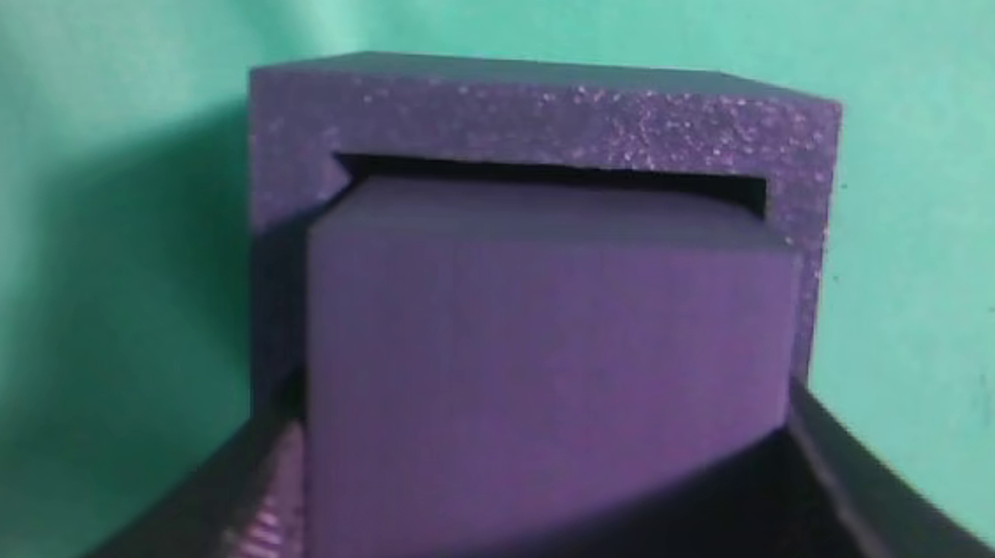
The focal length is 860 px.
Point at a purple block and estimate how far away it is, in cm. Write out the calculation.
Location: (539, 356)
Edges: (309, 409), (784, 409)
Apparent size = 784 − 309 = 475 px
Actual size ≈ 5.3 cm
Depth = focal length × actual size / apparent size = 860 × 5.3 / 475 = 9.6 cm
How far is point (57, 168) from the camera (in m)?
0.199
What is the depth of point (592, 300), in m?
0.094
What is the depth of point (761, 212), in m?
0.118
